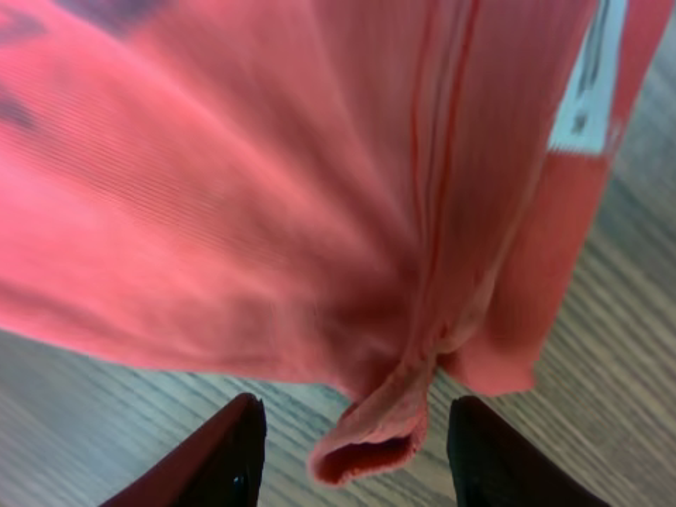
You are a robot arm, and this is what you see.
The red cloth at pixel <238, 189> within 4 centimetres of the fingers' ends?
No.
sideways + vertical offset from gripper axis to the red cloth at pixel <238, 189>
3.3 centimetres to the left and 3.3 centimetres up.
